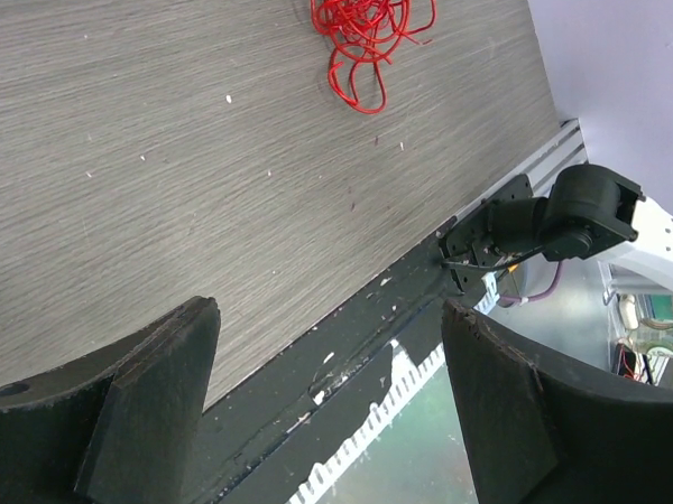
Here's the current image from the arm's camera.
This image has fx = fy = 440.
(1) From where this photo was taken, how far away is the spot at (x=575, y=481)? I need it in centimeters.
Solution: Around 6.8 cm.
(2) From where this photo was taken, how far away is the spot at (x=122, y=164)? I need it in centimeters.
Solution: Around 27.9 cm.
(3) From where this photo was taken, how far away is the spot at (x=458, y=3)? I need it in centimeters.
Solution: Around 51.1 cm.
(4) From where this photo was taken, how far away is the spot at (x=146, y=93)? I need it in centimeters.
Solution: Around 28.9 cm.
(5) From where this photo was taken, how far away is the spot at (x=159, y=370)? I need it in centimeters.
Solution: Around 9.8 cm.
